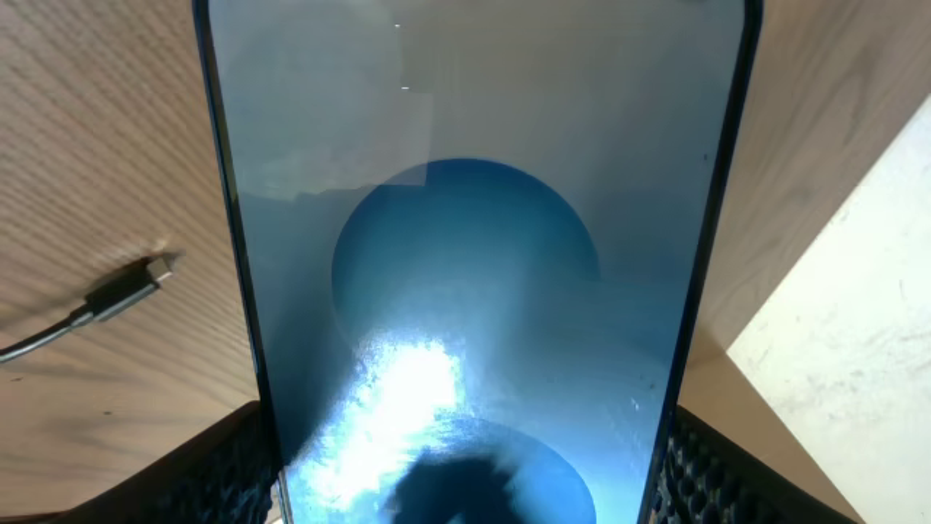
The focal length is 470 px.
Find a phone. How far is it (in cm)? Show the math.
Pixel: (476, 144)
Edges: (237, 262), (707, 262)
Size in pixels = 707 - 237 = 470 px
Actual size ~ 7.5 cm
Distance = focal length * actual size / size in pixels = 470 * 7.5 / 470 = 7.5 cm
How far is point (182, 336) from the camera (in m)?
0.22
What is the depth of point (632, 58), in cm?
6.3
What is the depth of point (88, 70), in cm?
12.0
